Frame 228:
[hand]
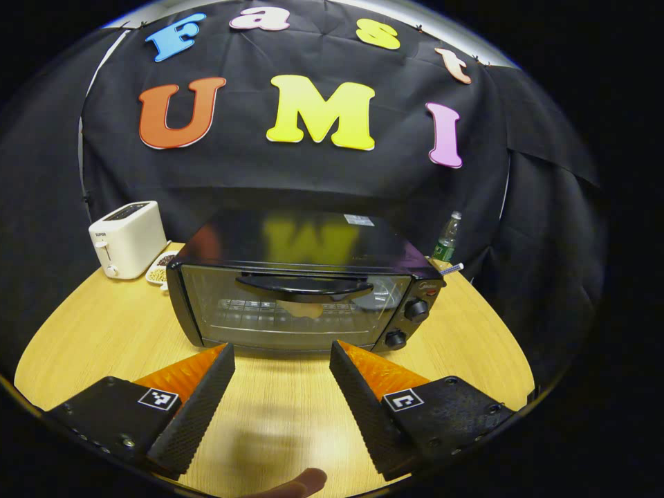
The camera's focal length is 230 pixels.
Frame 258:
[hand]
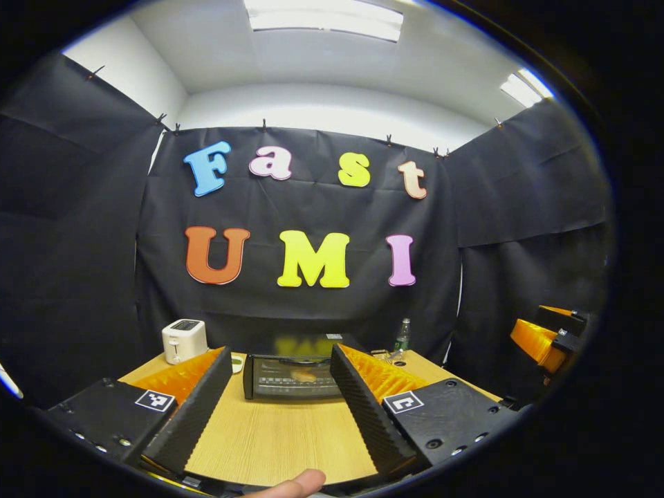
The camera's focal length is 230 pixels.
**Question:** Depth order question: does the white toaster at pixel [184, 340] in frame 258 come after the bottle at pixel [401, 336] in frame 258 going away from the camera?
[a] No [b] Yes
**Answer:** [a]

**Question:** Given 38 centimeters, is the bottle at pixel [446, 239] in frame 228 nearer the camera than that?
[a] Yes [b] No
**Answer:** [b]

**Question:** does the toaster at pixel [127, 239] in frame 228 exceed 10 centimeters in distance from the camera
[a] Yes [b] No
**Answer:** [a]

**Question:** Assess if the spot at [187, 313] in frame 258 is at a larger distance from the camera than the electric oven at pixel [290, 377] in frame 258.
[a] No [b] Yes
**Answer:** [b]

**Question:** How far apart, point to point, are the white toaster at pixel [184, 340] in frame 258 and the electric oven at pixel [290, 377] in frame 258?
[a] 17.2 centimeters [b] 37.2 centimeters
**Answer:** [b]

